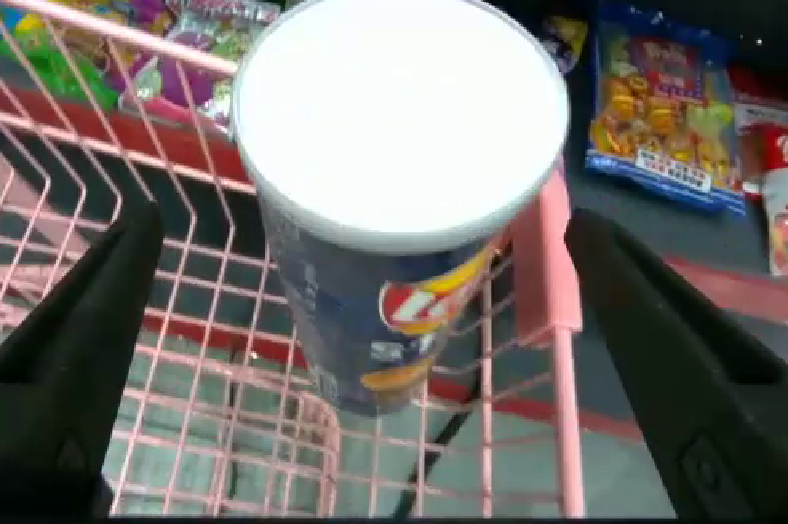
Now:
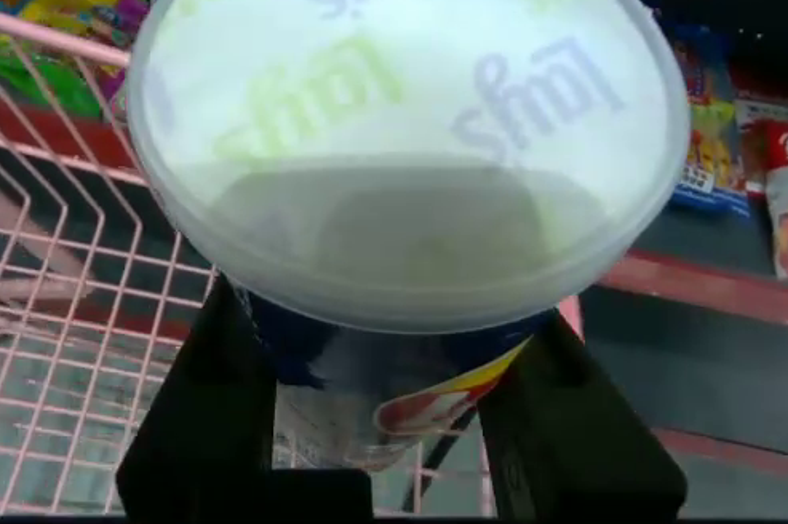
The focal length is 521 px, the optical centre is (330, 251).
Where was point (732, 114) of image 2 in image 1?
[731, 116]
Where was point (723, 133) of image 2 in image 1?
[722, 135]
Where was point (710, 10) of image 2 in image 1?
[711, 15]
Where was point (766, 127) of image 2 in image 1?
[764, 129]
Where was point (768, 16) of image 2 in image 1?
[767, 22]
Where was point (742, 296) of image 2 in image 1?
[738, 294]
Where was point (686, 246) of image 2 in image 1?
[684, 244]
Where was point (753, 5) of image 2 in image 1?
[753, 11]
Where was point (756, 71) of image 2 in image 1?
[756, 75]
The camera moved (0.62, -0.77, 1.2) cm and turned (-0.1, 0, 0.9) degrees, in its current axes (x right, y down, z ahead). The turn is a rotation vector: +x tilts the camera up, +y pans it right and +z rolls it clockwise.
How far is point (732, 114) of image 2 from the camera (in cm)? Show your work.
Match in image 1: (731, 116)
Lens distortion: small
Without the rotation = (731, 116) rotated by (0.1, 0, -0.9) degrees = (729, 109)
Parallax in y = 109 - 114 = -5 px, too small to triangulate
Depth ~ 51.1 cm
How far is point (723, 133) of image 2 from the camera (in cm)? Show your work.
Match in image 1: (722, 135)
Lens distortion: small
Without the rotation = (722, 135) rotated by (0.1, 0, -0.9) degrees = (720, 128)
Parallax in y = 128 - 133 = -5 px, too small to triangulate
Depth ~ 49.8 cm
